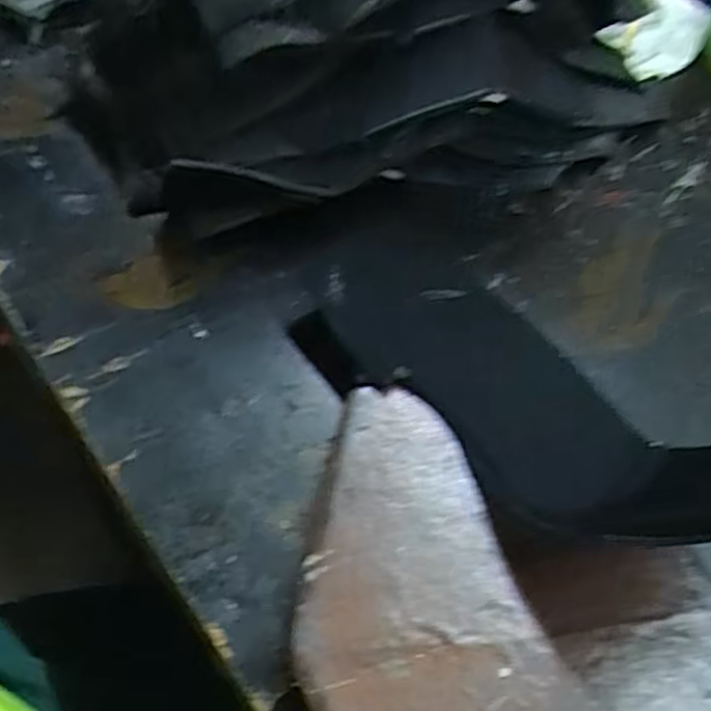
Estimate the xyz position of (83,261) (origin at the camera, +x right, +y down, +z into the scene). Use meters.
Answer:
(-0.155, -0.054, 0.420)

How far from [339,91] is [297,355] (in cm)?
14.6

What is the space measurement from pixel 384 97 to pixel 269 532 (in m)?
0.24

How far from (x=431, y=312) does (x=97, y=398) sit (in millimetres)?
173

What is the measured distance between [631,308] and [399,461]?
0.587 feet

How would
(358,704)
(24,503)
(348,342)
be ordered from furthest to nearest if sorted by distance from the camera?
1. (24,503)
2. (348,342)
3. (358,704)

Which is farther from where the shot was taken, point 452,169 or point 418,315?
point 452,169

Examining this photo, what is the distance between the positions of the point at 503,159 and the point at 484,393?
0.18 m

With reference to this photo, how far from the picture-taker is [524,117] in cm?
42.8

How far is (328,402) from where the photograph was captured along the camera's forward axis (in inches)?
14.55

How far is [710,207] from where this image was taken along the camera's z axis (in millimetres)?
465

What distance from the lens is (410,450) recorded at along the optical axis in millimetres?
335

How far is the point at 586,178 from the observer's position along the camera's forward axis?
1.538 ft

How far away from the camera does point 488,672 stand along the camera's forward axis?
0.913 feet

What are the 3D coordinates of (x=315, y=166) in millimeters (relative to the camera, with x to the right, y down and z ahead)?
(-23, -108, 419)

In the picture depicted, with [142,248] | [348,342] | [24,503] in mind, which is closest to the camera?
[348,342]

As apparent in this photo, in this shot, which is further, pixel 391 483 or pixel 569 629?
pixel 391 483

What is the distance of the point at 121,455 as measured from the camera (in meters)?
0.35

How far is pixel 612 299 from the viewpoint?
41.9 cm

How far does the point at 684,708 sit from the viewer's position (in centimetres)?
27.3

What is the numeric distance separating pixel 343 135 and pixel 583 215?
16.1cm

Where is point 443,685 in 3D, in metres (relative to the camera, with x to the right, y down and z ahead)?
(0.034, 0.128, 0.275)

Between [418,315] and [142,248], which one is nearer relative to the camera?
[418,315]
